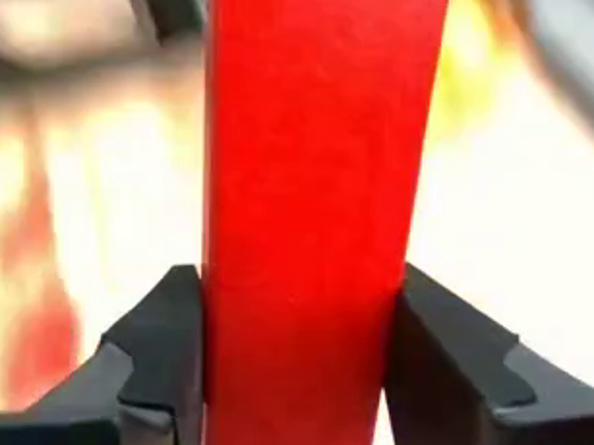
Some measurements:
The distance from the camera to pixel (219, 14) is 7.6 centimeters.
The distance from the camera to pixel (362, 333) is 9.6 centimeters.
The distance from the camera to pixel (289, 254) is 8.9 centimeters.
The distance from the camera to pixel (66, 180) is 62.3 centimeters.
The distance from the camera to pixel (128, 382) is 6.4 centimeters.
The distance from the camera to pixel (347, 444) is 10.4 centimeters.
